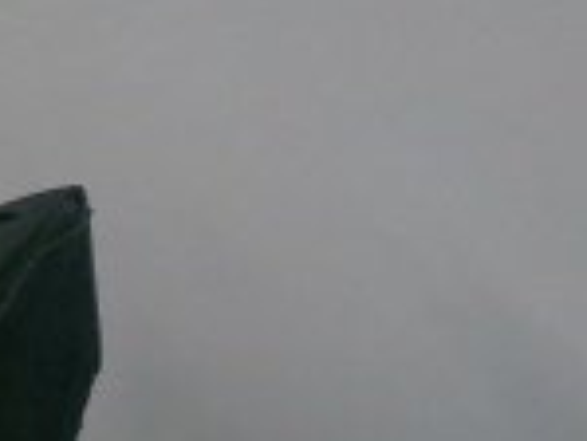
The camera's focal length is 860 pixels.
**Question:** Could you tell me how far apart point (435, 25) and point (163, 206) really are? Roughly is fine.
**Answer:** 10 cm

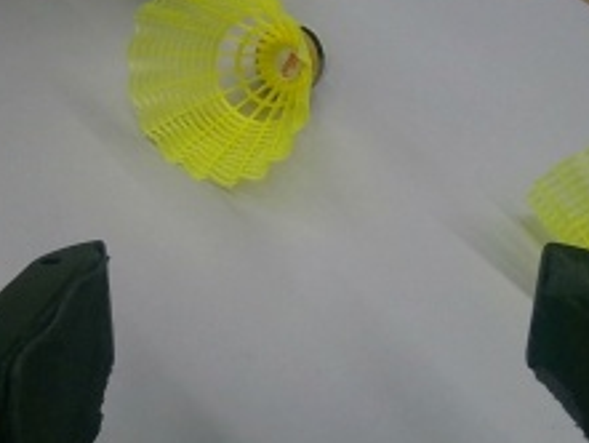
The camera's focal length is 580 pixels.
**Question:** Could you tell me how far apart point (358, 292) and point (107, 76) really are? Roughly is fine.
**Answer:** 12 cm

